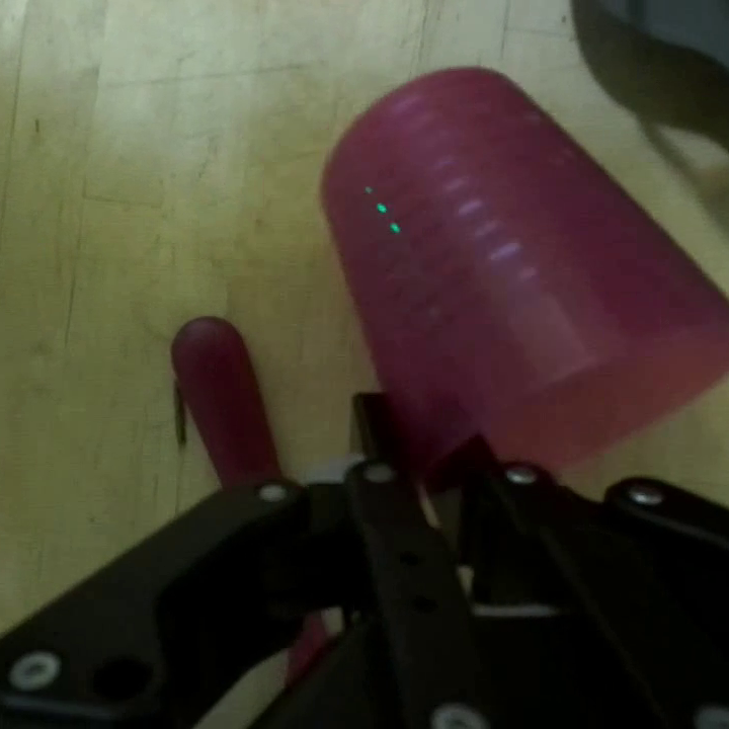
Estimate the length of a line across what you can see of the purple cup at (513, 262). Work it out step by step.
Actual span ~ 6.1 cm
Endpoints: (367, 344), (630, 197)
Apparent span = sqrt((630 - 367)**2 + (344 - 197)**2) = 301 px
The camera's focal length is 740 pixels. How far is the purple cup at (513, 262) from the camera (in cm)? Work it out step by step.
Depth = focal length * actual span / apparent span = 740 * 6.1 / 301 = 15.0 cm
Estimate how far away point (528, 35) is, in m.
0.216
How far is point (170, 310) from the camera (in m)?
0.221
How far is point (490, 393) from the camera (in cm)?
13.9
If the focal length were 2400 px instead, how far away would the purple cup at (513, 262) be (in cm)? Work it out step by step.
Depth = focal length * actual span / apparent span = 2400 * 6.1 / 301 = 48.6 cm
